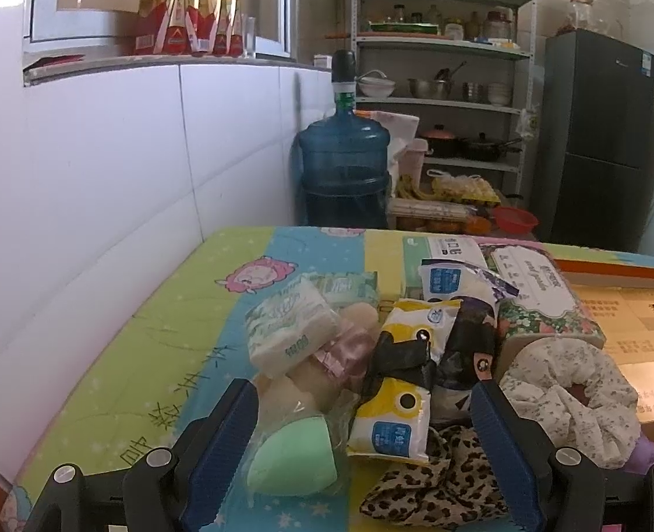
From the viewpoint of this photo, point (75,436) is 21 cm away.
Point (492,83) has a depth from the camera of 184 cm.
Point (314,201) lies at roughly 106 cm from the camera.
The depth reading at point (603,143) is 142 cm.
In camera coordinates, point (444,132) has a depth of 197 cm.
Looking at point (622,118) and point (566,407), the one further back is point (622,118).
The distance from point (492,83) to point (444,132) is 46 cm.
